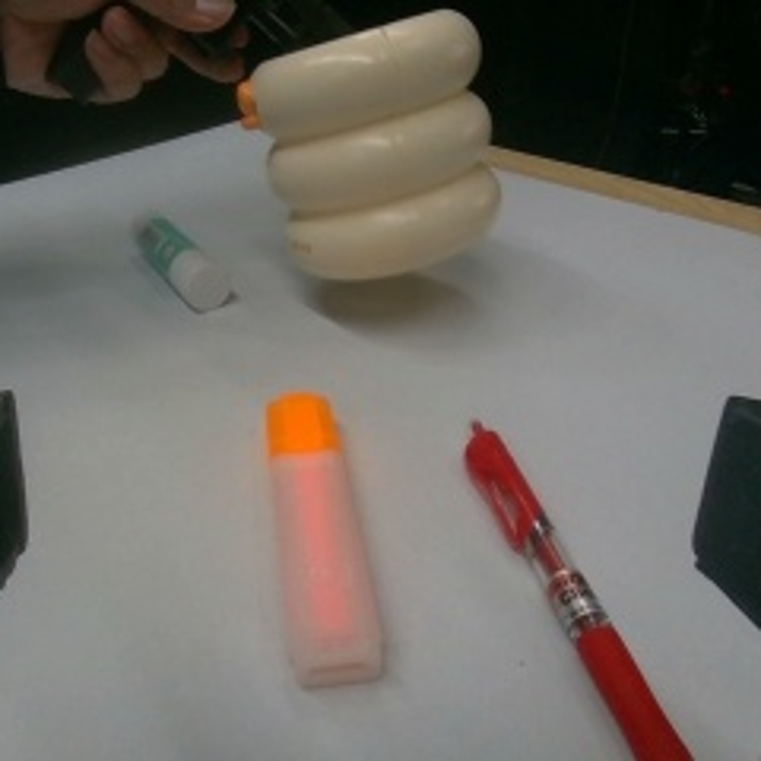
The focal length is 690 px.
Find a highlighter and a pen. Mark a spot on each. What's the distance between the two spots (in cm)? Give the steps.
Highlighter: pixel (325, 537), depth ≈ 21.0 cm
Pen: pixel (559, 597), depth ≈ 19.6 cm
Offset across the image ≈ 6.8 cm
Depth offset = 21.0 - 19.6 = 1.4 cm
Straight-line distance = sqrt(offset across the image^2 + depth offset^2) = sqrt(6.8^2 + 1.4^2) = 6.9 cm
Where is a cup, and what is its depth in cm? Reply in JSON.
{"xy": [382, 144], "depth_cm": 27.9}
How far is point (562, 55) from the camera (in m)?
1.422
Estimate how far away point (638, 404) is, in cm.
27.4
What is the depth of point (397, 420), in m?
0.277
